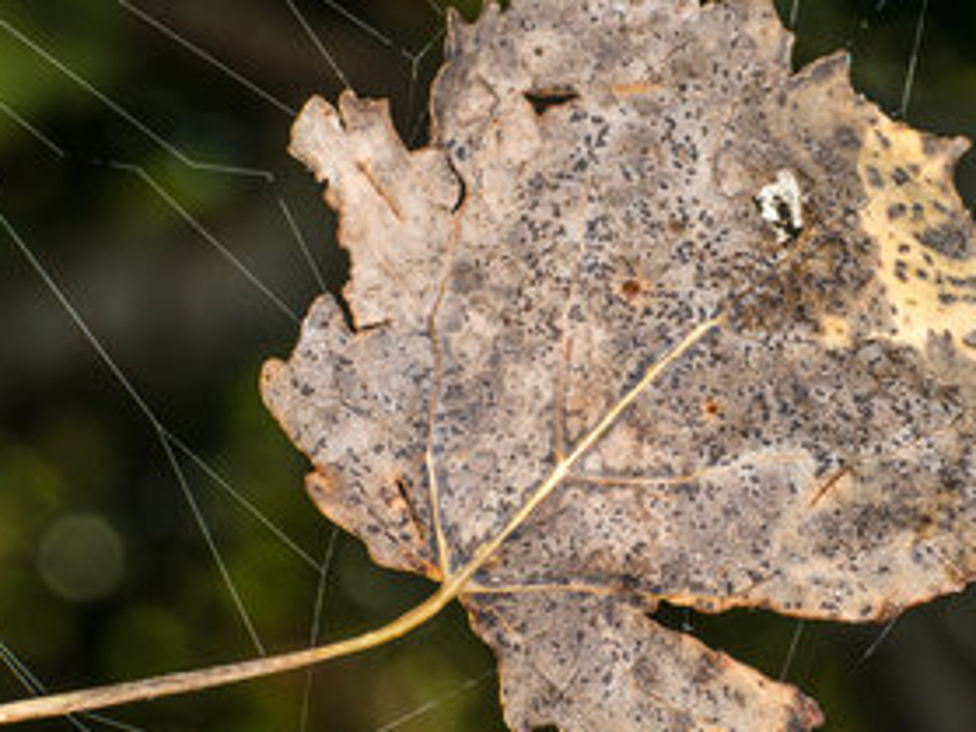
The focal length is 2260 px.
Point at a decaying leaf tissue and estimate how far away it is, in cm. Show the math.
Pixel: (662, 362)
Edge pixels: (348, 96), (921, 600)
Size in pixels = √((921 − 348)² + (600 − 96)²) = 763 px
Real size ≈ 4.8 cm
Depth = focal length × real size / size in pixels = 2260 × 4.8 / 763 = 14.2 cm
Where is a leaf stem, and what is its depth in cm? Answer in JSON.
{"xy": [215, 674], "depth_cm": 13.6}
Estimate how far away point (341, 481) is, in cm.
14.3
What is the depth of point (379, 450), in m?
0.143
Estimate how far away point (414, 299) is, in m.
0.143
